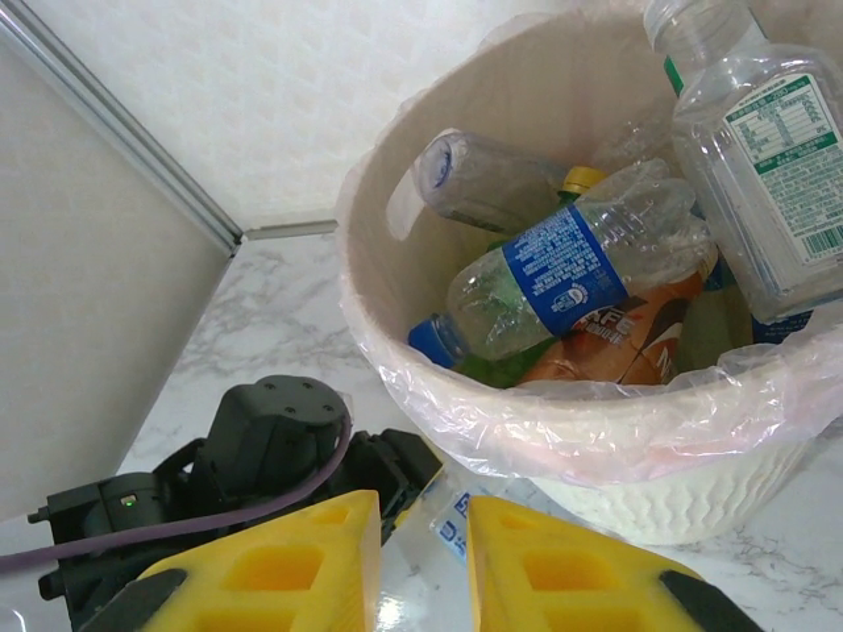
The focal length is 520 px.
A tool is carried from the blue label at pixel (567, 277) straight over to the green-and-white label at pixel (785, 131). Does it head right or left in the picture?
right

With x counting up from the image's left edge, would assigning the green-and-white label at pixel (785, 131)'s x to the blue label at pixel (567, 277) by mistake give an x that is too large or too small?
too large

